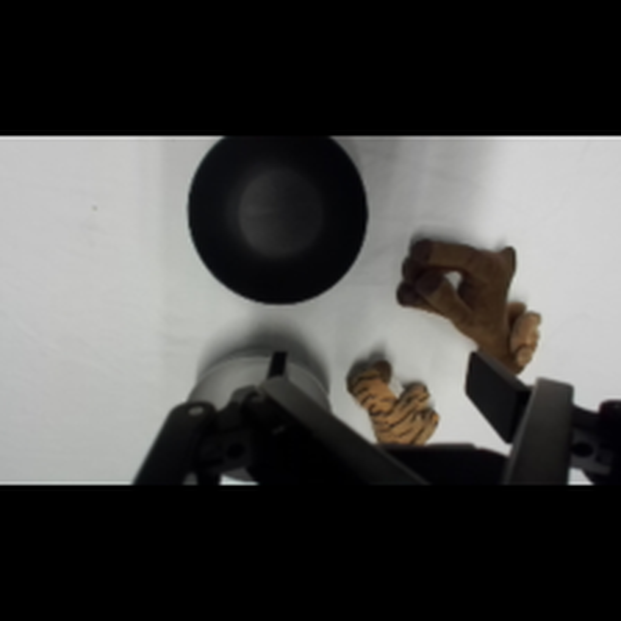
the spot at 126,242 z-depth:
382 millimeters.
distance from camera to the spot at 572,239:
416 millimeters.
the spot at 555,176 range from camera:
391 millimeters.
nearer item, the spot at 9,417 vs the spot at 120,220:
The spot at 120,220.
